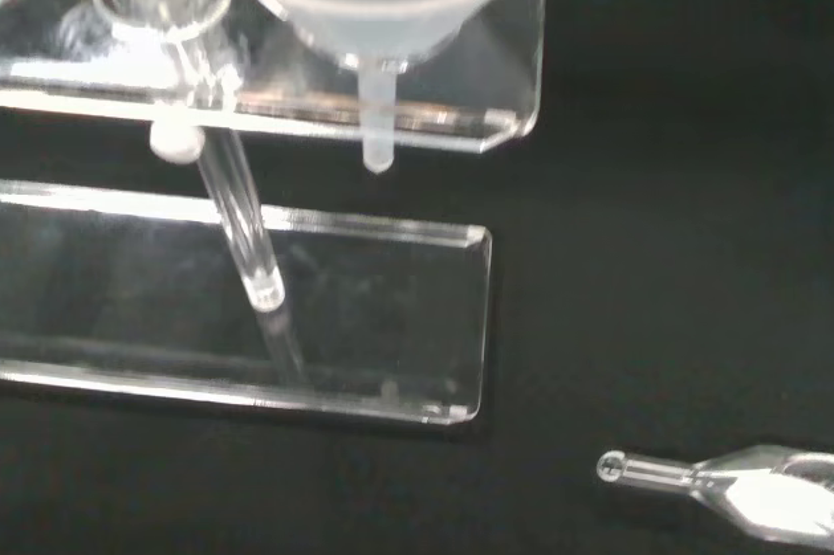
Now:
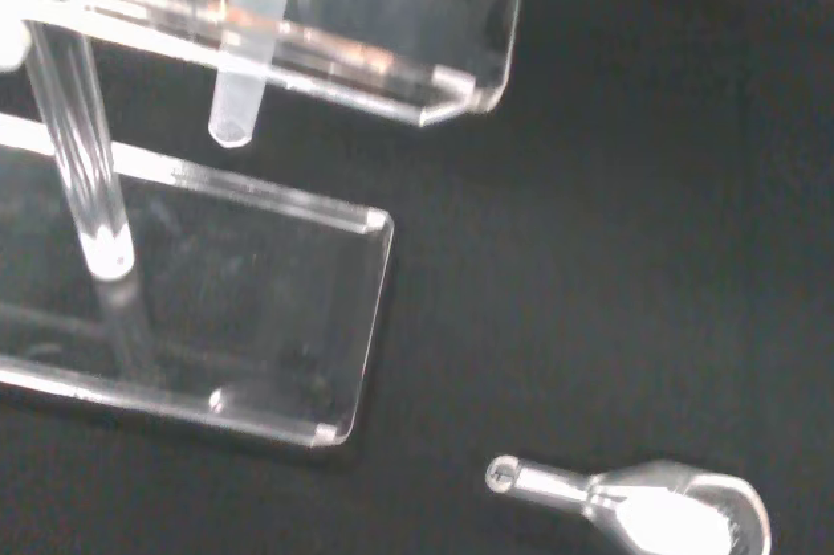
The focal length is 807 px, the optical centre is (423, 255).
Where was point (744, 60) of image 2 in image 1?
[817, 63]
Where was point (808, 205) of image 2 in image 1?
out of view
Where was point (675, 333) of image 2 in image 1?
[768, 331]
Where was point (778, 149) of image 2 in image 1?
out of view
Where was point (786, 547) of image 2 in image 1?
out of view
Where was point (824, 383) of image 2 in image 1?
out of view
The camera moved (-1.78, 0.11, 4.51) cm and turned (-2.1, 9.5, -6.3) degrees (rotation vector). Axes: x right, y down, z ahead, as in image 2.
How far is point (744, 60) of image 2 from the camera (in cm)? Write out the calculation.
Same point in image 1: (817, 63)
Lens distortion: small
Without the rotation = (817, 63) rotated by (2.1, -9.5, 6.3) degrees = (684, 80)
Shift in x = 684 - 744 = -60 px
Pixels from centre = 684 - 423 = 261 px
Depth = (focal length · move right - pixels from centre · move ahead) / shift = (807 · (-1.78) - 261 · 4.51) / (-60) = (-1436.46 - 1177.11) / (-60) = -2613.57 / (-60) = 43.6 cm
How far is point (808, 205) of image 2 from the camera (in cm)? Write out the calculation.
Same point in image 1: out of view, so can't triangulate
Depth ≈ 39.4 cm
